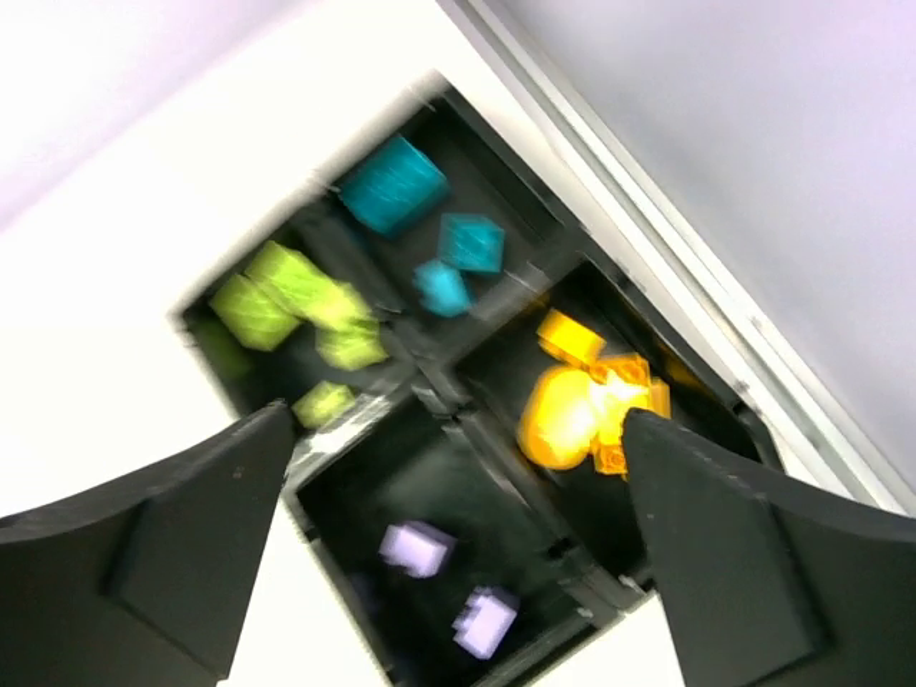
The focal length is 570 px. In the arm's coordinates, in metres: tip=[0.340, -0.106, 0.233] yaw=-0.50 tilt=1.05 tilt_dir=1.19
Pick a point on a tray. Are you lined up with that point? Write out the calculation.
Tray: at (431, 375)
Spot straight below the gripper: (527, 433)
Error right in the image ≈ -0.050 m
Error up in the image ≈ 0.032 m
Image right, in the arm's axes = (cos(yaw), sin(yaw)) = (cos(-0.50), sin(-0.50)) = (0.878, -0.479)
Image up, in the arm's axes = (-sin(yaw), cos(yaw)) = (0.479, 0.878)
Move = error right × image right + error up × image up = -0.050 × (0.878, -0.479) + 0.032 × (0.479, 0.878) = (-0.029, 0.052) m
Goal = tip + move = (0.340, -0.106) + (-0.029, 0.052) = (0.311, -0.054) m
Length of the move = √((-0.029)² + 0.052²) = 0.060 m
Lined up (within 0.02 m)? 0.060 ≥ 0.02, so no
